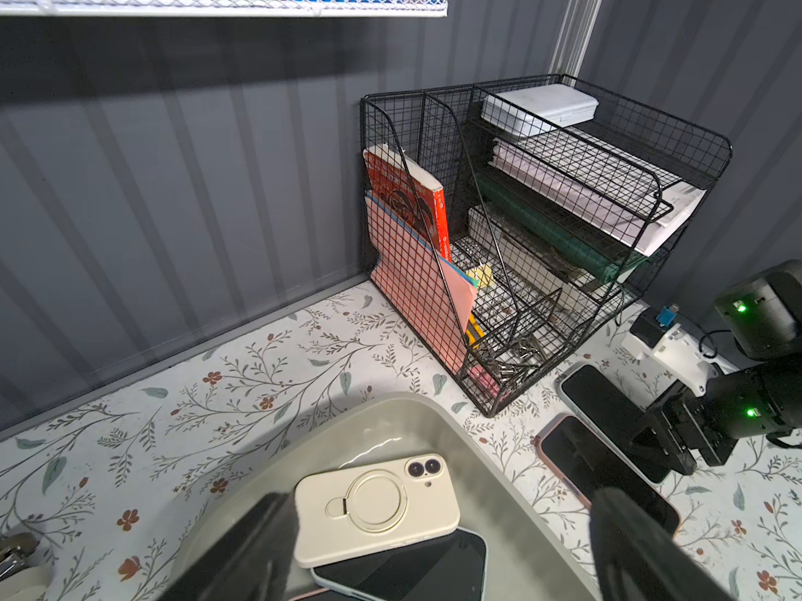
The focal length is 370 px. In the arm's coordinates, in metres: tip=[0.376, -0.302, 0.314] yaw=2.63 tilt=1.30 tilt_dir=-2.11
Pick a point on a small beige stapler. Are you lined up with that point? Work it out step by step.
Small beige stapler: at (1, 564)
Going straight down, the gripper lands: below the image
Gap right in the image ≈ -0.323 m
Gap up in the image ≈ 0.047 m
Image right, in the arm's axes = (cos(yaw), sin(yaw)) = (cos(2.63), sin(2.63)) = (-0.872, 0.490)
Image up, in the arm's axes = (-sin(yaw), cos(yaw)) = (-0.490, -0.872)
Move = gap right × image right + gap up × image up = -0.323 × (-0.872, 0.490) + 0.047 × (-0.490, -0.872) = (0.259, -0.199) m
Target = tip + move = (0.376, -0.302) + (0.259, -0.199) = (0.635, -0.501) m
Distance to move = √(0.259² + (-0.199)²) = 0.327 m
Lined up (within 0.02 m)? 0.327 ≥ 0.02, so no
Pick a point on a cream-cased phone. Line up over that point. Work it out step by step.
Cream-cased phone: at (366, 509)
Going straight down, the gripper lands: below the image
Gap right in the image ≈ -0.043 m
Gap up in the image ≈ 0.094 m
Image right, in the arm's axes = (cos(yaw), sin(yaw)) = (cos(2.63), sin(2.63)) = (-0.872, 0.490)
Image up, in the arm's axes = (-sin(yaw), cos(yaw)) = (-0.490, -0.872)
Move = gap right × image right + gap up × image up = -0.043 × (-0.872, 0.490) + 0.094 × (-0.490, -0.872) = (-0.009, -0.103) m
Target = tip + move = (0.376, -0.302) + (-0.009, -0.103) = (0.367, -0.405) m
Distance to move = √((-0.009)² + (-0.103)²) = 0.103 m
Lined up before moving (within 0.02 m)? 0.103 ≥ 0.02, so no
